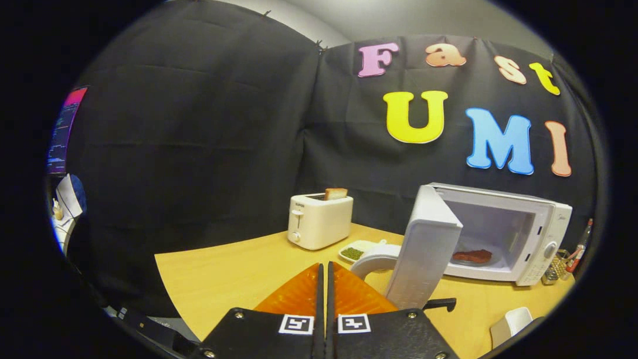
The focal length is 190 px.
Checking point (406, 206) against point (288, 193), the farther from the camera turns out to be point (288, 193).
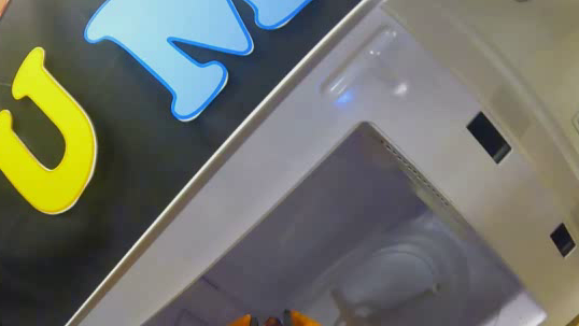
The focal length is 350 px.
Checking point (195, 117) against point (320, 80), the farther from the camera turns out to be point (195, 117).
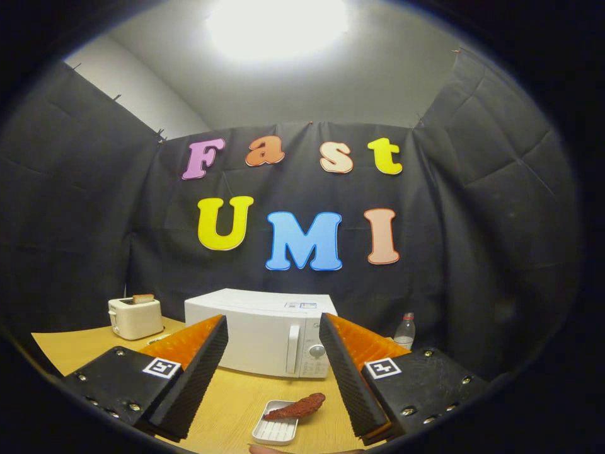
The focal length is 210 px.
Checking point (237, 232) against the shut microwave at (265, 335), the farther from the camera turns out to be point (237, 232).
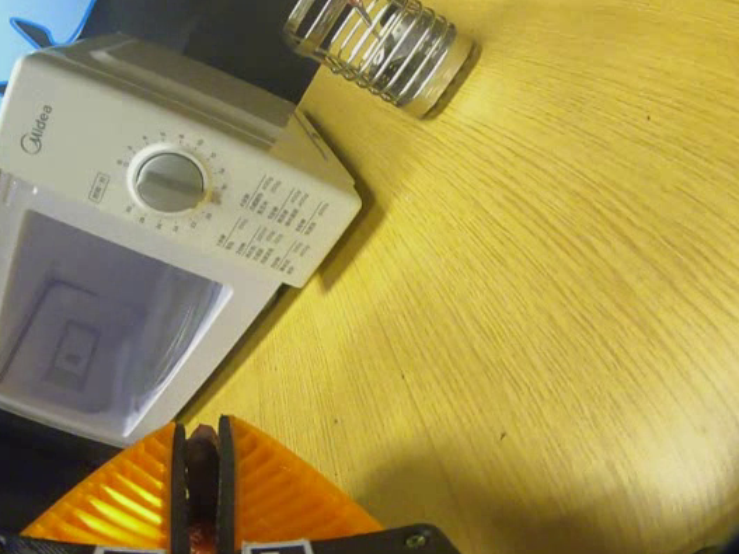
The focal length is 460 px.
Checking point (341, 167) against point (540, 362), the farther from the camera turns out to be point (341, 167).
